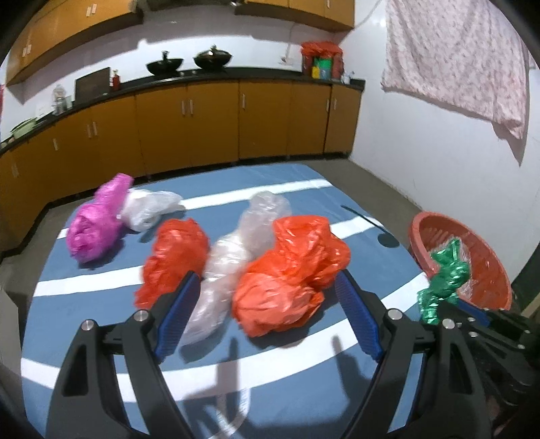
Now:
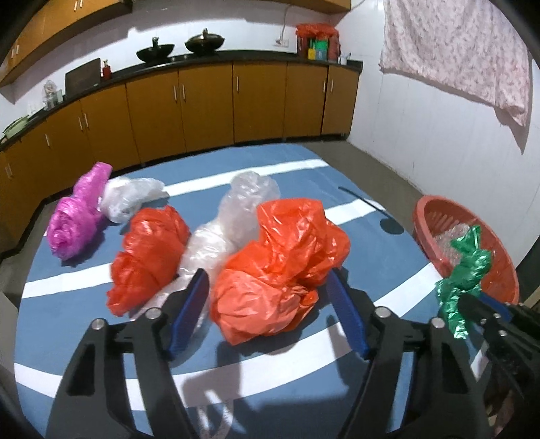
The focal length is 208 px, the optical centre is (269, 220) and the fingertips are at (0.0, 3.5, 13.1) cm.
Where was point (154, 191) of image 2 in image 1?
[172, 204]
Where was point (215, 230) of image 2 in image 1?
[235, 240]
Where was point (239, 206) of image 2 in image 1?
[257, 221]
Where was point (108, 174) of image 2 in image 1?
[128, 185]
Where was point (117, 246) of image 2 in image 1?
[140, 252]
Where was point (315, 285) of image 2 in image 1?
[321, 287]
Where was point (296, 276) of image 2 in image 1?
[307, 278]
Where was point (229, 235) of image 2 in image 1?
[247, 245]
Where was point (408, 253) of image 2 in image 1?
[403, 264]
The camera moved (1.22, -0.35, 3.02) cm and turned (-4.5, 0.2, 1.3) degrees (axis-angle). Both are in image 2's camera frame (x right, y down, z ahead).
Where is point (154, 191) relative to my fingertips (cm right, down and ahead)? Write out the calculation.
In image 1: (172, 204)
Lens distortion: too large to triangulate
Depth ≈ 24.8 cm
Right of the camera ≈ -15.6 cm
Down from the camera ≈ -3.9 cm
Offset = (right, down, depth) − fingertips = (-15.6, -3.9, 24.8) − (0.0, 3.5, 13.1) = (-15.6, -7.4, 11.7) cm
Is that point where the fingertips would close? no
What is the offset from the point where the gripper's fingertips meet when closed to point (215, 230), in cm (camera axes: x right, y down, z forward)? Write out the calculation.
In image 1: (235, 240)
Lens distortion: small
Corrected for the turn = (235, 240) rotated by (4.5, -0.2, -1.3) degrees = (235, 224)
Shift in x = 235 − 215 = 20 px
Pixels from centre = 235 − 269 = -34 px
Depth = (focal length × move right − pixels from centre × move ahead) ÷ shift = (208 × 1.22 − (-34) × 3.02) ÷ 20 = (253.76 − (-102.68)) ÷ 20 = 356.44 ÷ 20 = 17.8 cm
Right of the camera = (x − centre x) × depth ÷ focal length = (215 − 269) × 17.8 ÷ 208 = -4.6 cm
Down from the camera = (y − centre y) × depth ÷ focal length = (230 − 220) × 17.8 ÷ 208 = 0.9 cm
Offset = (right, down, depth) − fingertips = (-4.6, 0.9, 17.8) − (0.0, 3.5, 13.1) = (-4.6, -2.6, 4.7) cm
Is that point where the fingertips would close? no
